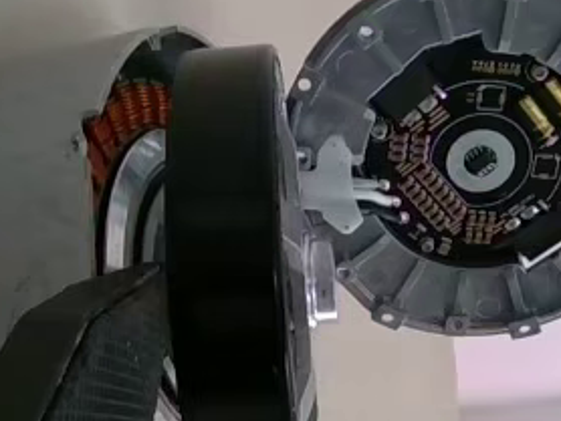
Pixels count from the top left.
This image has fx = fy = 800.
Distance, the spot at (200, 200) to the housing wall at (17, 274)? 0.028 meters
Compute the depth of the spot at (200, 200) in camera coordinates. 0.103 meters
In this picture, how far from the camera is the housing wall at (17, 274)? 0.110 meters
